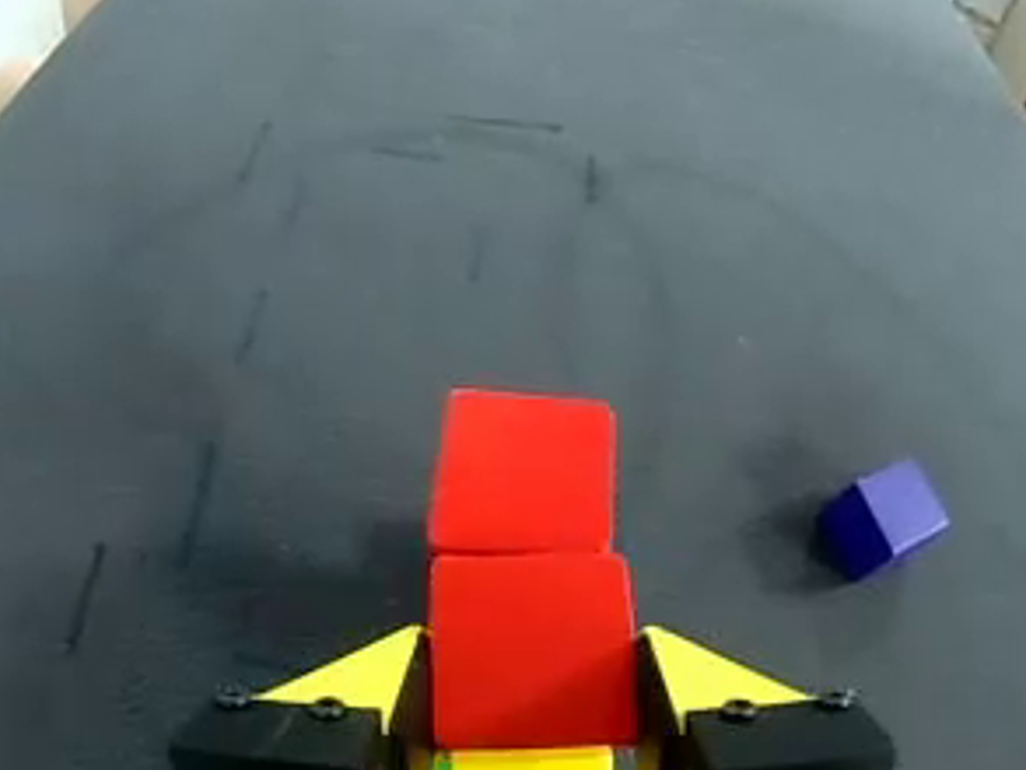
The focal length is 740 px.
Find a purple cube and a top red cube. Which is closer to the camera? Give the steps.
Purple cube: pixel (884, 516), depth ≈ 22.7 cm
Top red cube: pixel (523, 467), depth ≈ 12.6 cm
Compare the depths: 12.6 < 22.7
Closer to the camera: top red cube
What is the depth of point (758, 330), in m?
0.305
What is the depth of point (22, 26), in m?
0.787
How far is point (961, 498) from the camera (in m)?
0.269
